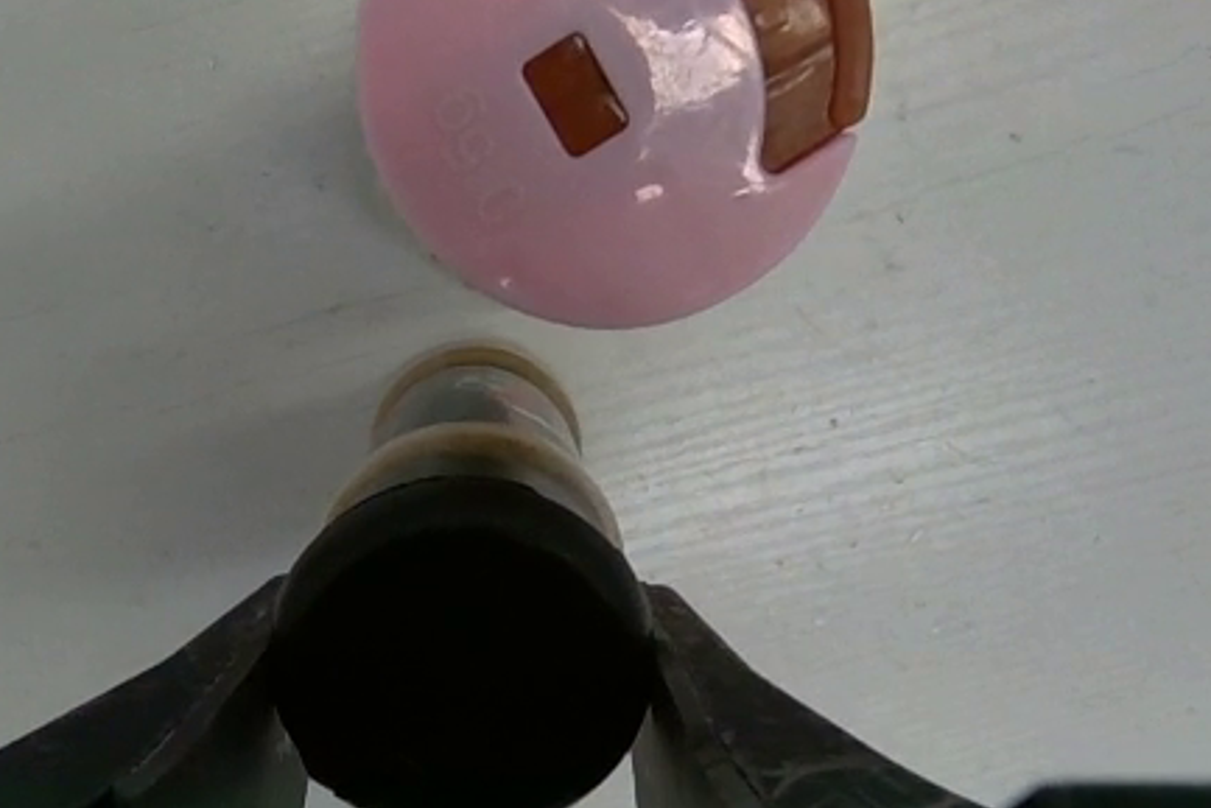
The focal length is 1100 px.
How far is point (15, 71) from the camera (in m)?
0.193
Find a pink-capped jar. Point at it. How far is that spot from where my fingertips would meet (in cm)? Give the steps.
Where the fingertips would meet: at (473, 607), depth: about 14.9 cm
Pink-capped jar: at (619, 4), depth: about 9.5 cm
Ahead = object depth - fingertip depth = 9.5 - 14.9 = -5.4 cm
Right of the fingertips: about 1.5 cm
Down from the fingertips: about -5.8 cm
Total distance = sqrt(ahead^2 + right^2 + down^2) = sqrt((-5.4)^2 + 1.5^2 + (-5.8)^2) = 8.1 cm
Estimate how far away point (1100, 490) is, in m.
0.224
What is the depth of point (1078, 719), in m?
0.239
